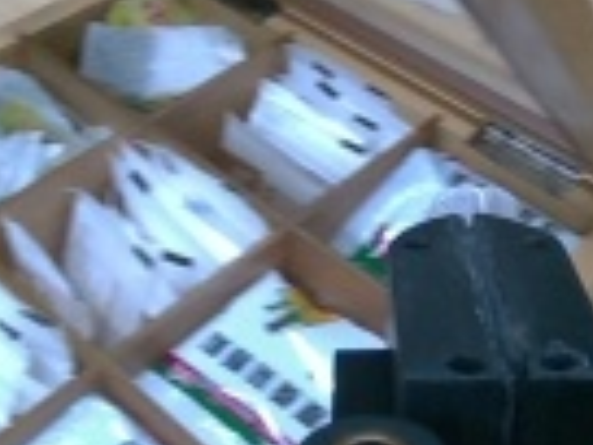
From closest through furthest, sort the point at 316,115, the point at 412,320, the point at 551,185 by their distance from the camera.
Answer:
the point at 412,320 < the point at 551,185 < the point at 316,115

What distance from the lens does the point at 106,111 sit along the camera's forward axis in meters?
0.329

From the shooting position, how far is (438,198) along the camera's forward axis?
30.4 centimetres

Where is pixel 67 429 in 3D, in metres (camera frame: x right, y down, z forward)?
(-0.057, 0.052, 0.245)

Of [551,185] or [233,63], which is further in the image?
[233,63]

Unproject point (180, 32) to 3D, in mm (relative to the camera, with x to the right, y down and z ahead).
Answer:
(-43, -73, 370)

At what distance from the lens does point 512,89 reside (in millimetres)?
276

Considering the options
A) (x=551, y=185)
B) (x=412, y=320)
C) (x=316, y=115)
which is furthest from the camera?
(x=316, y=115)

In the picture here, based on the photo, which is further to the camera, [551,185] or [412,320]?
[551,185]

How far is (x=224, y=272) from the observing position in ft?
0.897

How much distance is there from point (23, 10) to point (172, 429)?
1.047 feet

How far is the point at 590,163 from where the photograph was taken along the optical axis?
0.907 ft

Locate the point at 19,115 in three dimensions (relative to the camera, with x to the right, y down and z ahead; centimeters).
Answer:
(-9.4, -3.7, 33.5)

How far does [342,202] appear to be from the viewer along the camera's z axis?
11.78 inches

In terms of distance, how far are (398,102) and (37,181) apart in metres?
0.121

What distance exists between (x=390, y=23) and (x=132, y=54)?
4.24 inches

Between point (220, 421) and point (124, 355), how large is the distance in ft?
0.103

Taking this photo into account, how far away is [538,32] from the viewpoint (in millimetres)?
183

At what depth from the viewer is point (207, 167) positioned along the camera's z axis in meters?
0.302

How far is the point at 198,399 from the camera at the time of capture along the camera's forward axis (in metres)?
0.256

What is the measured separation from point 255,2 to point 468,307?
293 millimetres

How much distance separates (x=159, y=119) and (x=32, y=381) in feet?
0.347
